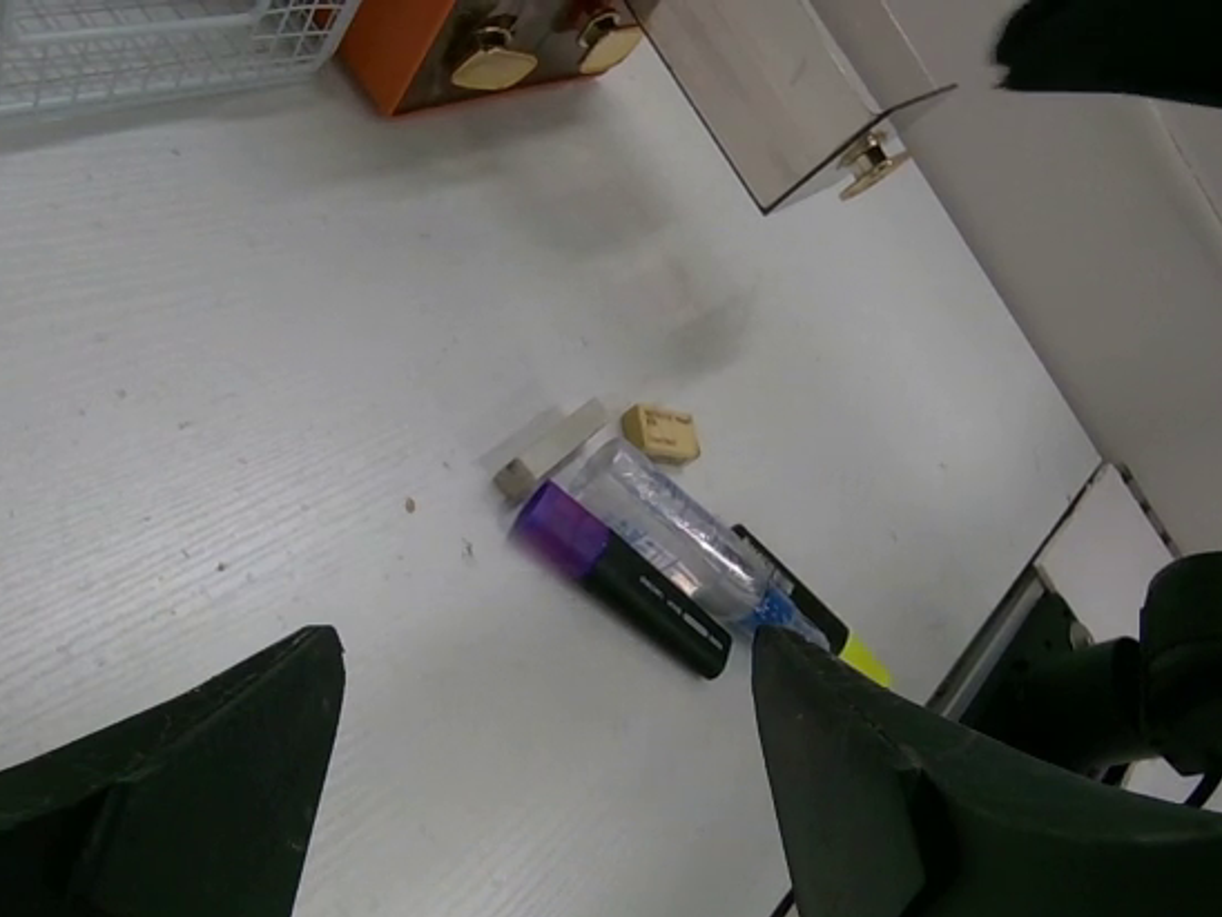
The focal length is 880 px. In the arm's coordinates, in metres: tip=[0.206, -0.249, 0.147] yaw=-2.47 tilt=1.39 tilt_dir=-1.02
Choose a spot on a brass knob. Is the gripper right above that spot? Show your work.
Brass knob: pixel (491, 65)
Going straight down, the gripper lands at: (293, 790)
Offset right in the picture ≈ 0.028 m
Offset up in the picture ≈ 0.296 m
Picture right, in the arm's axes = (cos(yaw), sin(yaw)) = (cos(-2.47), sin(-2.47)) = (-0.783, -0.622)
Picture up, in the arm's axes = (-sin(yaw), cos(yaw)) = (0.622, -0.783)
Move = offset right × picture right + offset up × picture up = 0.028 × (-0.783, -0.622) + 0.296 × (0.622, -0.783) = (0.162, -0.249) m
New position = tip + move = (0.206, -0.249) + (0.162, -0.249) = (0.368, -0.498) m
Distance to move = √(0.162² + (-0.249)²) = 0.297 m
Lined up (within 0.02 m)? 0.297 ≥ 0.02, so no
